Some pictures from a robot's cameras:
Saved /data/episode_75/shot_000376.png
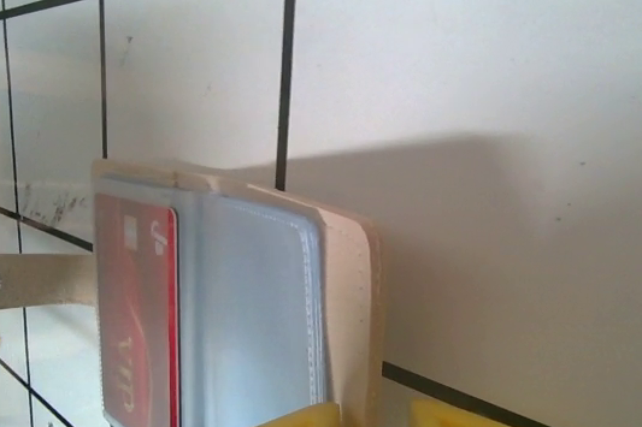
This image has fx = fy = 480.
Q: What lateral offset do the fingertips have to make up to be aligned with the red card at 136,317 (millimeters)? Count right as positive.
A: -78
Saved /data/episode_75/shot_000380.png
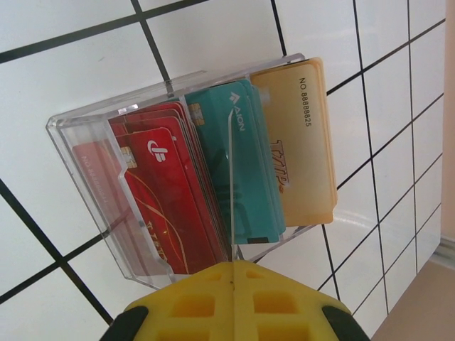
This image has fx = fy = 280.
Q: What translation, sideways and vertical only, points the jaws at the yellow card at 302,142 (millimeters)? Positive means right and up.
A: [38, 20]
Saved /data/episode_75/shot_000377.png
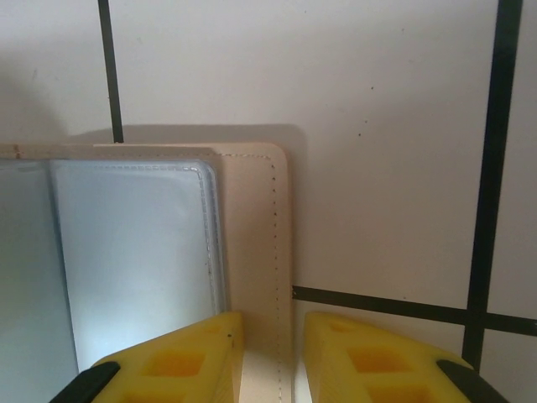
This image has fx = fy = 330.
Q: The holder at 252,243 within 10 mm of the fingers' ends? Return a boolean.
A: False
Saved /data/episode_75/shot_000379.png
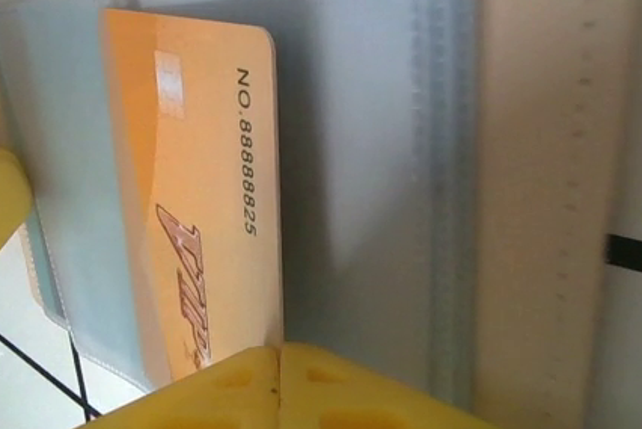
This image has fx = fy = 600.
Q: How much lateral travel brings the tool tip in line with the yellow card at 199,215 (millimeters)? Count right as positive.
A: -14
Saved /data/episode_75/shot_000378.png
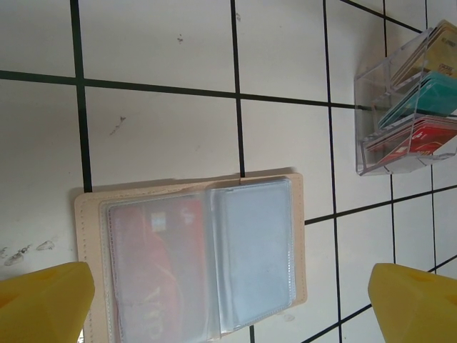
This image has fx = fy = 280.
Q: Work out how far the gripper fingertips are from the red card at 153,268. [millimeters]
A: 81
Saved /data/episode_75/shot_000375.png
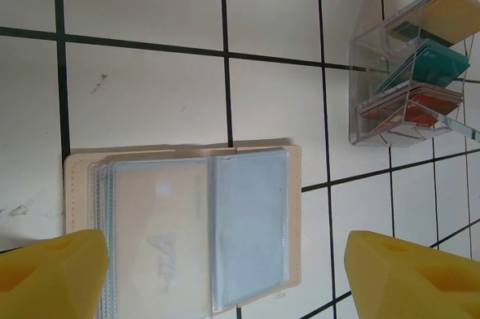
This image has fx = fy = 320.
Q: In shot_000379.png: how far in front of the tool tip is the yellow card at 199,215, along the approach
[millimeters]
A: 20
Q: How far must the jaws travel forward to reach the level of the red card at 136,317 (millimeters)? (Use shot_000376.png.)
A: 63
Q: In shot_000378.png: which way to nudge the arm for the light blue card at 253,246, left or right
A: right
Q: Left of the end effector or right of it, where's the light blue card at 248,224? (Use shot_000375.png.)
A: right
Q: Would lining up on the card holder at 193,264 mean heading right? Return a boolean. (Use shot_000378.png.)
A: False
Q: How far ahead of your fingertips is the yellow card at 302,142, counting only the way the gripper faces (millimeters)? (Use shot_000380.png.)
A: 74
